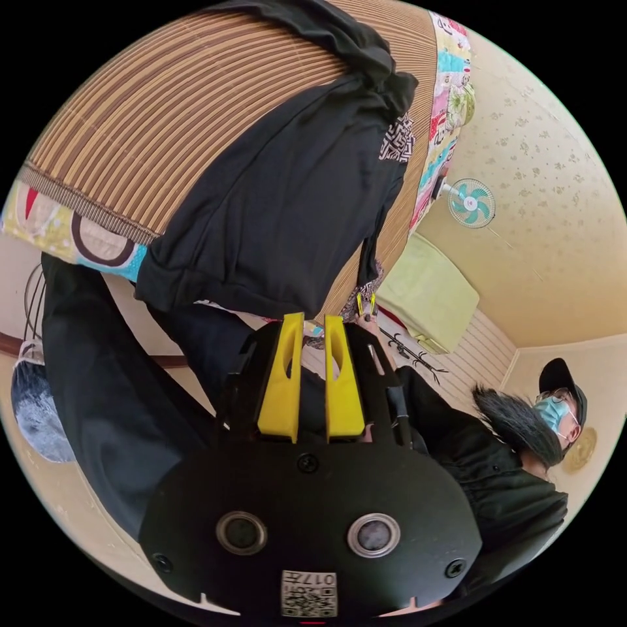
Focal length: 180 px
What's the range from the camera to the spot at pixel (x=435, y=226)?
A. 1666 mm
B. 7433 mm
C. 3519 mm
A. 1666 mm
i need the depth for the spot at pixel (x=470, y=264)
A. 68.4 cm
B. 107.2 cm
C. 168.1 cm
C. 168.1 cm
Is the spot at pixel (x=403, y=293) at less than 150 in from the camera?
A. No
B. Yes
B. Yes
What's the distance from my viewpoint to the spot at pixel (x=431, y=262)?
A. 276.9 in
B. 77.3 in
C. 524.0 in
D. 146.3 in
B. 77.3 in
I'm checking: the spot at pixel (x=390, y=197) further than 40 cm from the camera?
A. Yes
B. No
A. Yes
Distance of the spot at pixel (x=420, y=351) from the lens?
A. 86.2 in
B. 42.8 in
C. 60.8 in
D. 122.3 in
A. 86.2 in
